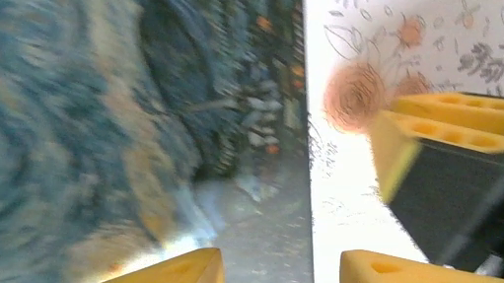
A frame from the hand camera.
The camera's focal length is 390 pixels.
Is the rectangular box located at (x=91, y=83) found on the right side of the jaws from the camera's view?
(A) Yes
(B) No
(B) No
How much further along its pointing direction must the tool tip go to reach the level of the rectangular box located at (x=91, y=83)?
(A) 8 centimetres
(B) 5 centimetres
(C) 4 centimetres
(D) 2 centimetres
(A) 8 centimetres
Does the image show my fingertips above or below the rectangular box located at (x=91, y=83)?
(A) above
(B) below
(B) below
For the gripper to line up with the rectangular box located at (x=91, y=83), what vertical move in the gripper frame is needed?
2 centimetres up
